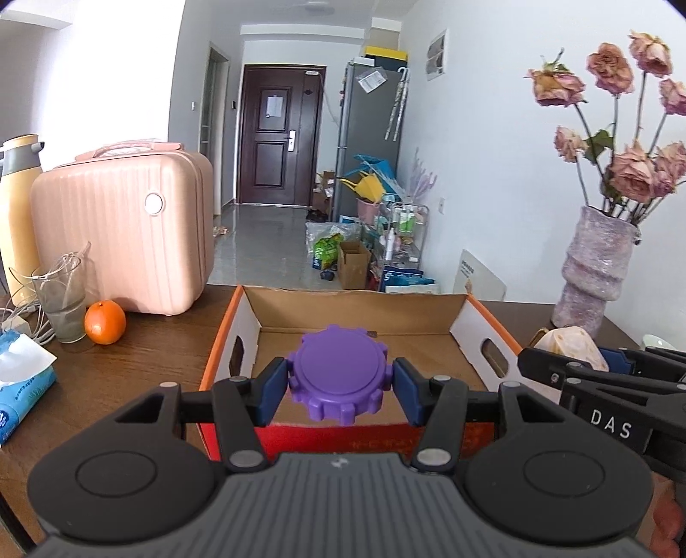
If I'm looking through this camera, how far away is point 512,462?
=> 0.053 m.
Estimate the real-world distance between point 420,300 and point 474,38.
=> 1.653 m.
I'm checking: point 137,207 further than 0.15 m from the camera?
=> Yes.
